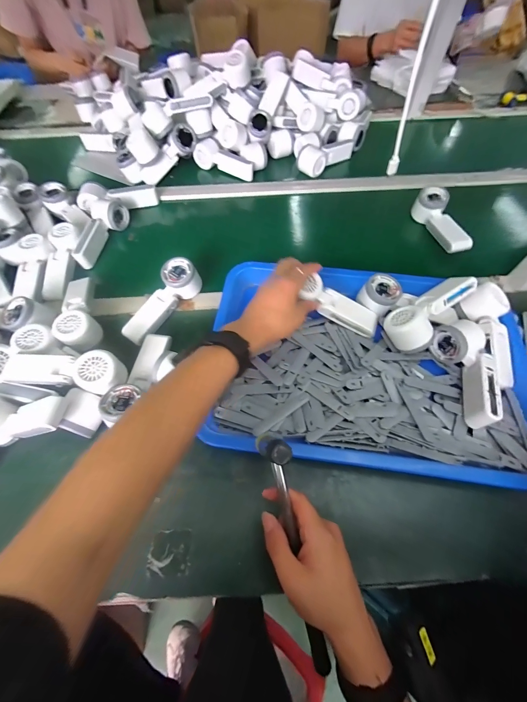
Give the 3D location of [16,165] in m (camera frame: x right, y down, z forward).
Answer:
(-0.652, -0.489, 0.739)

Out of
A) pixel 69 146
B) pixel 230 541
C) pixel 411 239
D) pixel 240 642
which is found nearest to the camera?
pixel 230 541

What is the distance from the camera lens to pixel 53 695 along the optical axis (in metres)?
0.412

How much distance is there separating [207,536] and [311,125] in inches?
36.47

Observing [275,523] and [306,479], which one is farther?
[306,479]

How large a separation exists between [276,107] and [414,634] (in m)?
1.019

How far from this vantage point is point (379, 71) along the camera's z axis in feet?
3.391

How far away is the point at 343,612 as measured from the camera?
0.267 m

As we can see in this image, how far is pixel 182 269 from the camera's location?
497 millimetres

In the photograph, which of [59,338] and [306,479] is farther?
[59,338]

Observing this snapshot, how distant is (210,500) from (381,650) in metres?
0.230

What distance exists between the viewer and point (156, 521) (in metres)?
0.362

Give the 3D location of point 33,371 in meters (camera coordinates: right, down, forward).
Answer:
(-0.342, 0.031, 0.416)

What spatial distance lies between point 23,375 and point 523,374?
0.737m

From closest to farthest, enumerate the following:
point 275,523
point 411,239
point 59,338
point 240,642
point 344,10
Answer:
point 275,523, point 59,338, point 240,642, point 411,239, point 344,10

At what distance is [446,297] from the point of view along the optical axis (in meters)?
0.429

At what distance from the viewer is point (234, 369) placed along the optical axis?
318 millimetres

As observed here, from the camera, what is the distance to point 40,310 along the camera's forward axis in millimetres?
481

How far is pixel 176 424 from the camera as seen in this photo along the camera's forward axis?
0.270 m

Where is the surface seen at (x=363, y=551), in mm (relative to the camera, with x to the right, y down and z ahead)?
(120, 241, 337)

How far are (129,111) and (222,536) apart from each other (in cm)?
100.8

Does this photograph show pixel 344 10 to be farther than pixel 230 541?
Yes

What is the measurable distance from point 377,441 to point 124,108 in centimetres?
99.2
